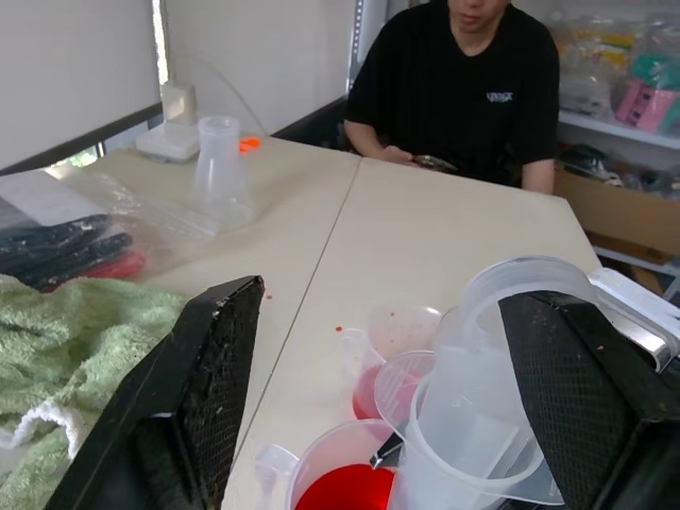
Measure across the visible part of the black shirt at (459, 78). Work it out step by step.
True span ≈ 44.2 cm
Opposite edges: (373, 45), (556, 116)
Span in the image = sqrt((556 - 373)^2 + (116 - 45)^2) = 196 px
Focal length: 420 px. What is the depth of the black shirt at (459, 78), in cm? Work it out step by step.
Depth = focal length * true span / span in the image = 420 * 44.2 / 196 = 94.7 cm
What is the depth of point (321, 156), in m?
0.803
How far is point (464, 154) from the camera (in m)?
0.991
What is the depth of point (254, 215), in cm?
58.8
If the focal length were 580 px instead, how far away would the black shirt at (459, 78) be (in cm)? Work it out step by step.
Depth = focal length * true span / span in the image = 580 * 44.2 / 196 = 130.8 cm
